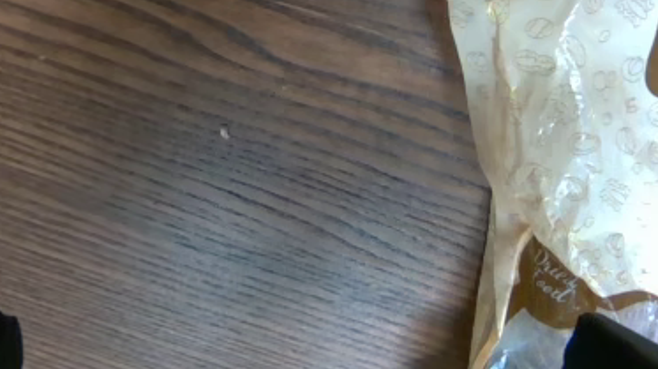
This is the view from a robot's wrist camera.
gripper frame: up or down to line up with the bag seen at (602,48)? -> Go up.
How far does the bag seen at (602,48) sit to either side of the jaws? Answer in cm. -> From here, 6.6 centimetres right.
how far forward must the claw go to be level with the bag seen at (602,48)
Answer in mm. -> Roughly 43 millimetres.
